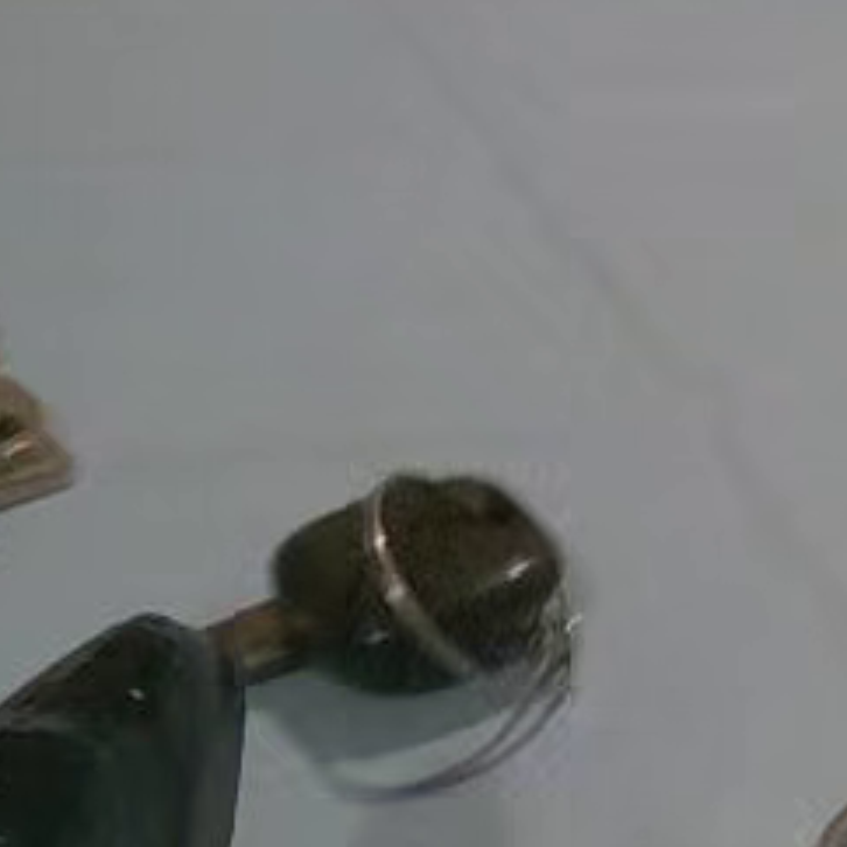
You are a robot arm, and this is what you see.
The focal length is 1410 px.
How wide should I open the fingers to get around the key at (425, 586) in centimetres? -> 3.3 cm
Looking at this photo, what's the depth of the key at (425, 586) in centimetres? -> 15.6 cm
